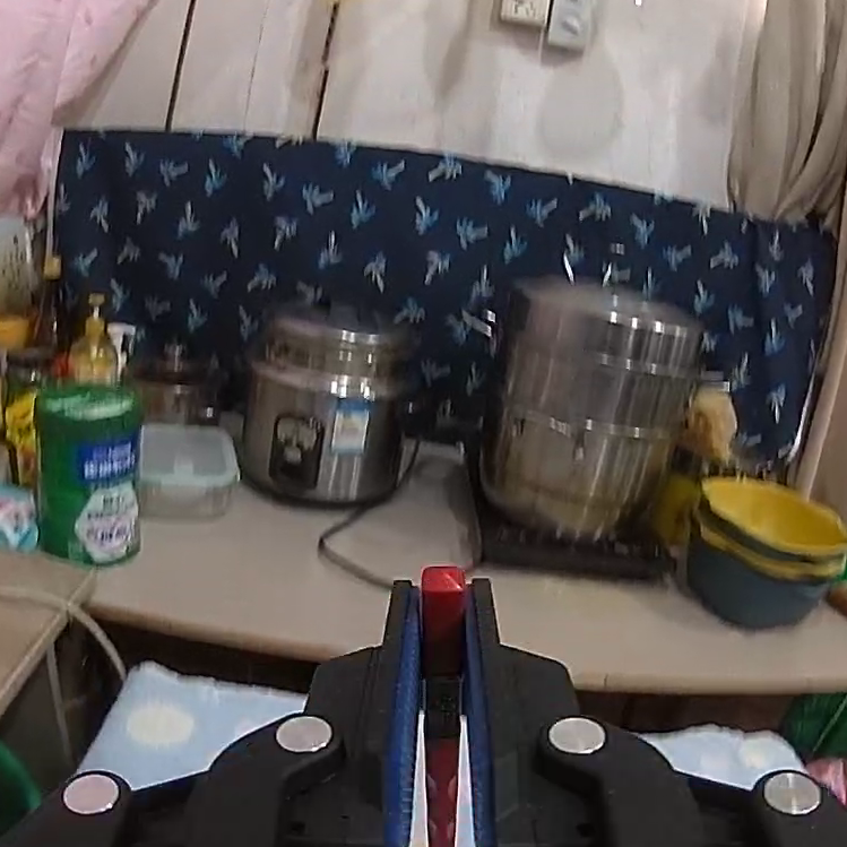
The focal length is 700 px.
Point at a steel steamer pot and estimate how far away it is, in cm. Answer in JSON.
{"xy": [598, 370], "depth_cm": 84.0}
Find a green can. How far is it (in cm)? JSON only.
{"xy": [84, 425], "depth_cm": 65.5}
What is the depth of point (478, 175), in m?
1.115
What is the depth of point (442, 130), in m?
1.199
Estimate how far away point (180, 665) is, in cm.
69.1
